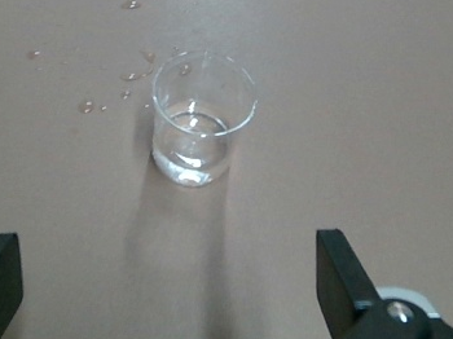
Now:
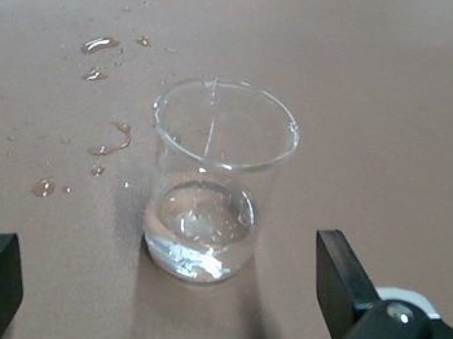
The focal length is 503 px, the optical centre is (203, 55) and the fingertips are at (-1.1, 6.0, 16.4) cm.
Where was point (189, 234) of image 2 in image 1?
[180, 157]
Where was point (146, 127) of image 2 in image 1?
[167, 56]
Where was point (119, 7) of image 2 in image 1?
out of view
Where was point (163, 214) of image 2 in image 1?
[164, 142]
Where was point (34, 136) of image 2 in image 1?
[80, 62]
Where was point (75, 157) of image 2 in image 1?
[110, 81]
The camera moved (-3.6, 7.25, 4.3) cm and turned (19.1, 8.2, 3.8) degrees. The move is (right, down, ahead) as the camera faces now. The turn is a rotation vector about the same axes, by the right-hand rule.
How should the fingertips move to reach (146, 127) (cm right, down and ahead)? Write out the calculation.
In image 1: (167, 56)
Lens distortion: small
With the camera's turn undone = (167, 56) rotated by (-19.1, -8.2, -3.8) degrees = (94, 238)
Parallax in y = 238 - 127 = 111 px
Pixels from centre = 238 - 55 = 183 px
Depth = (focal length * move down - pixels from centre * move ahead) / parallax = (503 * 7.25 - 183 * 4.3) / 111 = (3646.75 - 786.9) / 111 = 2859.85 / 111 = 25.8 cm
Right of the camera = (x - centre x) * depth / focal length = (146 - 203) * 25.8 / 503 = -2.9 cm
Down from the camera = (y - centre y) * depth / focal length = (127 - 55) * 25.8 / 503 = 3.7 cm
From the fingertips = (right, down, depth) - fingertips = (-2.9, 3.7, 25.8) - (-1.1, 6.0, 16.4) = (-1.8, -2.3, 9.4) cm
If I closed now, would that point be between the fingertips? no
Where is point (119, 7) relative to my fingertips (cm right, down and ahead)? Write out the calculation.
In image 1: out of view, so can't triangulate
Estimated depth ≈ 36.4 cm
Right of the camera = (x - centre x) * depth / focal length = (119 - 203) * 36.4 / 503 = -6.1 cm
Down from the camera = (y - centre y) * depth / focal length = (7 - 55) * 36.4 / 503 = -3.5 cm
From the fingertips = (right, down, depth) - fingertips = (-6.1, -3.5, 36.4) - (-1.1, 6.0, 16.4) = (-5.0, -9.5, 20.0) cm
If I closed now, would that point be between the fingertips? no
